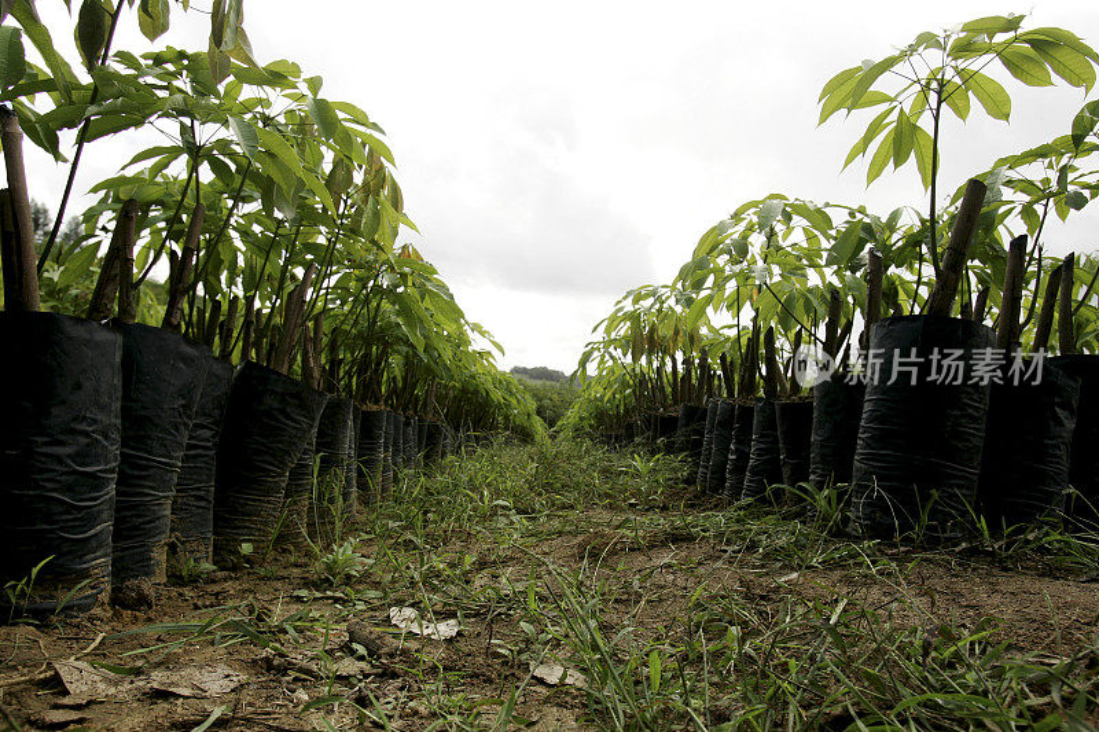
Tell me if the fallen dry leaf at pixel (146, 684) is beyond 100 cm from the camera. True or false? -> false
Tell me if the wooden stake at pixel (956, 250) is beyond 160 cm from the camera. True or false? -> false
Tell me if the spot at pixel (14, 431) is beyond 40 cm from the camera. True or false? -> true
Tell me if the spot at pixel (977, 360) is beyond 44 cm from the camera. True or false? -> true
Tell me if the spot at pixel (6, 577) is beyond 30 cm from the camera. True or false? -> true
Tell me if the spot at pixel (153, 550) is beyond 100 cm from the camera. True or false? -> false
